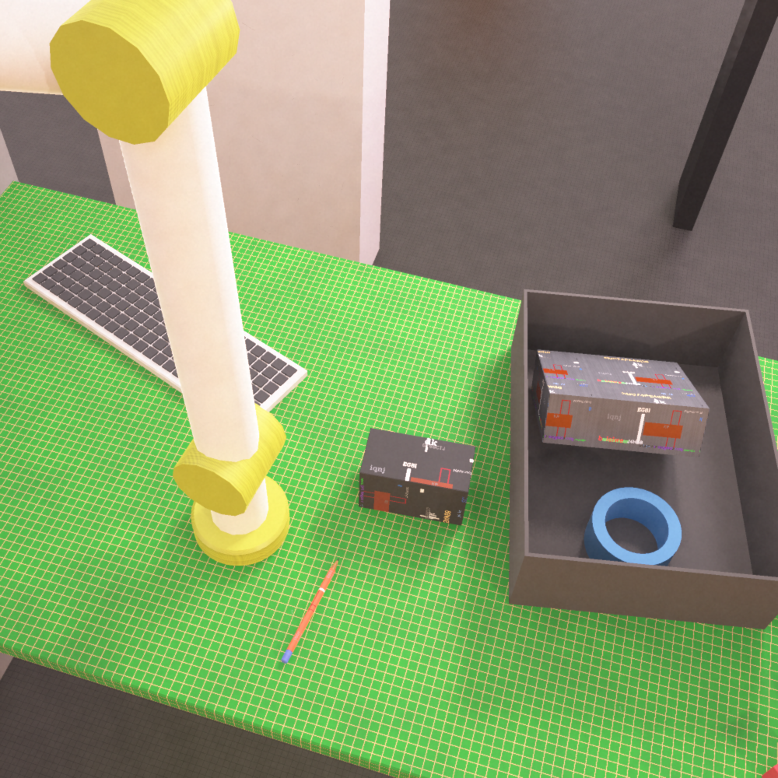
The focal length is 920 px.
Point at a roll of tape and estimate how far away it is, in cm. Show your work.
Pixel: (639, 512)
Edge pixels: (589, 521), (681, 530)
Span in the image = √((681 − 589)² + (530 − 521)²) = 92 px
Actual span ≈ 10.9 cm
Distance = focal length × actual span ÷ span in the image = 920 × 10.9 ÷ 92 = 109.0 cm
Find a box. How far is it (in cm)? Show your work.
Pixel: (415, 476)
Edge pixels: (361, 466), (468, 486)
Span in the image = √((468 − 361)² + (486 − 466)²) = 109 px
Actual span ≈ 12.9 cm
Distance = focal length × actual span ÷ span in the image = 920 × 12.9 ÷ 109 = 108.9 cm
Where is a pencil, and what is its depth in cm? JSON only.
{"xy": [309, 613], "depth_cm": 106.0}
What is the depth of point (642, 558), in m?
1.07
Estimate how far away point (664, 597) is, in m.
1.04
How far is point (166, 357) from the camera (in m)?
1.27
